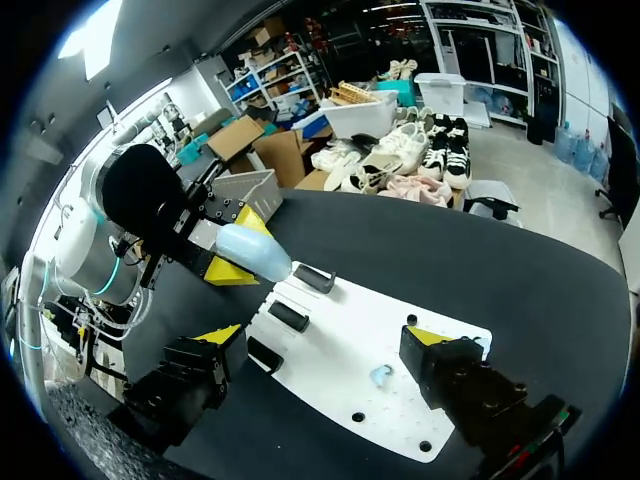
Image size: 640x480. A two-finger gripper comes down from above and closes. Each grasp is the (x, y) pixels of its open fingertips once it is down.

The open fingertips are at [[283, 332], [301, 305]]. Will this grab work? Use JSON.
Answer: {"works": true}

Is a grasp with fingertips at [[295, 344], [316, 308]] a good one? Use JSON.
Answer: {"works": true}

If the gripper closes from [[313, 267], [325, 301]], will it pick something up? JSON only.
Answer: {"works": false, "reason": "blocked"}

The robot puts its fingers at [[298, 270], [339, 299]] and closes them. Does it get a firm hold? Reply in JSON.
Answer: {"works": false, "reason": "blocked"}

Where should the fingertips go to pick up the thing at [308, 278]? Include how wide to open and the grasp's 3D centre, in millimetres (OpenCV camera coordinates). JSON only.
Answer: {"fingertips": [[309, 296], [326, 271]], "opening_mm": 42, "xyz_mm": [-8, 44, 283]}

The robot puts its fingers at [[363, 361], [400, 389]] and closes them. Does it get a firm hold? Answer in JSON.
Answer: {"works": true}

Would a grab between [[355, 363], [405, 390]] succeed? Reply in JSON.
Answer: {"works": true}

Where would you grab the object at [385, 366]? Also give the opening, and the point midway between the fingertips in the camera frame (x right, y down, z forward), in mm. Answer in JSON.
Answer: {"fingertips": [[366, 365], [397, 380]], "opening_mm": 37, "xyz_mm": [59, 125, 184]}

